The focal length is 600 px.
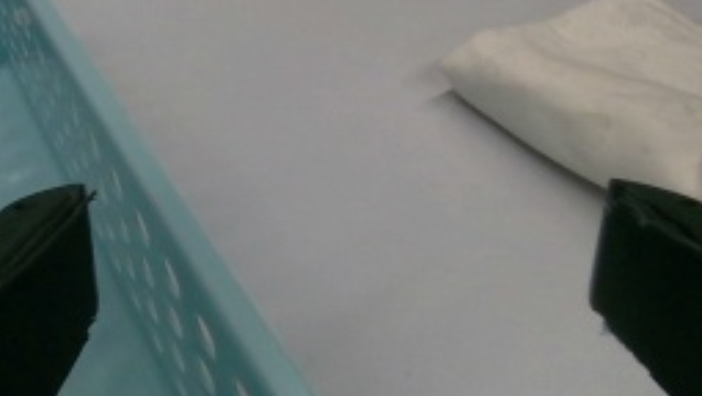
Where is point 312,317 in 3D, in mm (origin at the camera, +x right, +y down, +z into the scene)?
(-13, 39, 195)

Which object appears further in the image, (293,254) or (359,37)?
(359,37)

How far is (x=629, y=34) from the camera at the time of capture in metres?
0.287

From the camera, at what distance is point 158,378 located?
17.2 centimetres

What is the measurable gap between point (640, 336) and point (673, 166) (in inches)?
5.96

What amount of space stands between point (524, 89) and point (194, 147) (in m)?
0.136

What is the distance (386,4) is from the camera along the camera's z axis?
12.87 inches

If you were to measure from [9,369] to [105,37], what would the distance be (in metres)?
0.251

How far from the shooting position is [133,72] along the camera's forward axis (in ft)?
0.876

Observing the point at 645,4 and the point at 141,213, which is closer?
the point at 141,213

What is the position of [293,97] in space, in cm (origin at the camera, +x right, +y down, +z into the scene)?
(-2.7, -4.5, 26.6)

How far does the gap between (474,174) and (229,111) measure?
0.106 meters

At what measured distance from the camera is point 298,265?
0.681 ft

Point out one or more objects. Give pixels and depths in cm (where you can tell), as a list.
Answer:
- basket wall (108, 188)
- cloth (659, 94): 23.8 cm

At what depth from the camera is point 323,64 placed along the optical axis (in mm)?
285

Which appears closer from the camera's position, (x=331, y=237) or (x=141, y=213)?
(x=141, y=213)

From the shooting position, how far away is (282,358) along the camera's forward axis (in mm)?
93

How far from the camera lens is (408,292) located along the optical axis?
0.675ft
